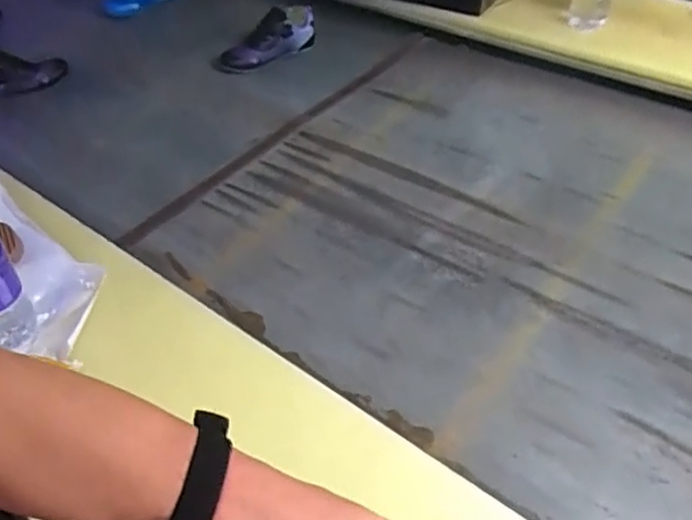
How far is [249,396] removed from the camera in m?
0.63

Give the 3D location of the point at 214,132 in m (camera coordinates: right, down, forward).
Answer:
(-0.210, -0.204, 1.004)

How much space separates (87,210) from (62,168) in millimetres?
85

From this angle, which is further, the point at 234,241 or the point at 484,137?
the point at 484,137

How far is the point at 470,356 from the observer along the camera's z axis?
2.361 ft

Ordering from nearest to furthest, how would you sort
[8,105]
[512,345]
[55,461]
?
[55,461] < [512,345] < [8,105]

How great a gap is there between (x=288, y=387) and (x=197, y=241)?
276 mm

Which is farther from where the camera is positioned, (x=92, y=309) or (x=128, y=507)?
(x=92, y=309)

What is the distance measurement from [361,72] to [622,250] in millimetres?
543

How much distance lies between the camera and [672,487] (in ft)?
2.11

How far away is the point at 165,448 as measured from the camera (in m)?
0.31

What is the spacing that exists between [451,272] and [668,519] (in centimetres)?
33.3

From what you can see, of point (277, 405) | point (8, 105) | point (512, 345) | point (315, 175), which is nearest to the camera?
point (277, 405)

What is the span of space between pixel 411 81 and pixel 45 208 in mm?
677

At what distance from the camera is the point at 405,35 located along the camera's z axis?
4.118 ft

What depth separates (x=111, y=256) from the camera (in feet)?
2.32

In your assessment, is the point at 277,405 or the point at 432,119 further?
the point at 432,119

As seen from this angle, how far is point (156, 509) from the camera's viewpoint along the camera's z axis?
0.992 ft

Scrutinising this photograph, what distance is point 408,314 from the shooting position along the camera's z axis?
0.77m

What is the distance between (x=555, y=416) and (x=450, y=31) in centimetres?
82.0

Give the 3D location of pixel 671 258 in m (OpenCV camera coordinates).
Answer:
(0.397, -0.003, 0.857)

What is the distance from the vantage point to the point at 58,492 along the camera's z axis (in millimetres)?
292

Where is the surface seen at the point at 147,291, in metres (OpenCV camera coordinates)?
(-0.218, 0.034, 0.684)
